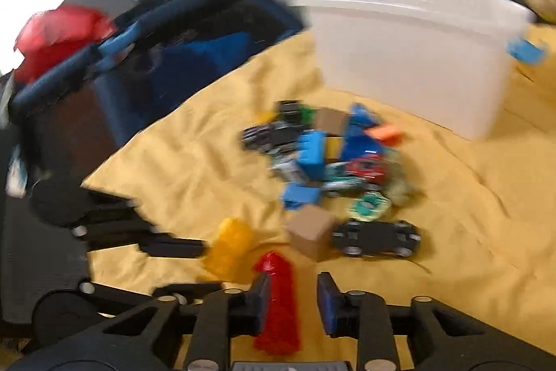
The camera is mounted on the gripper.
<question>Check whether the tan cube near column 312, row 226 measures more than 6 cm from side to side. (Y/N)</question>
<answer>N</answer>
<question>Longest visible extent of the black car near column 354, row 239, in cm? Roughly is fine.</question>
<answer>7 cm</answer>
